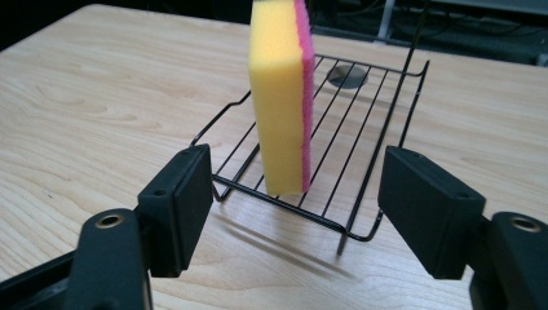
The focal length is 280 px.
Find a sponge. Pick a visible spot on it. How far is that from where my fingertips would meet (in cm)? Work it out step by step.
Where the fingertips would meet: at (295, 171), depth ~ 11.2 cm
Sponge: at (281, 41), depth ~ 13.0 cm
Ahead = object depth - fingertip depth = 13.0 - 11.2 = 1.8 cm
Right of the fingertips ~ -0.5 cm
Down from the fingertips ~ -5.9 cm
Total distance = sqrt(ahead**2 + right**2 + down**2) = sqrt(1.8**2 + (-0.5)**2 + (-5.9)**2) = 6.2 cm
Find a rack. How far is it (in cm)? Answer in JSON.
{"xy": [366, 93], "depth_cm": 32.0}
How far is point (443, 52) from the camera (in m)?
1.50
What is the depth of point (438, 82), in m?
0.32
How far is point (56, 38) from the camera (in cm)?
48.2
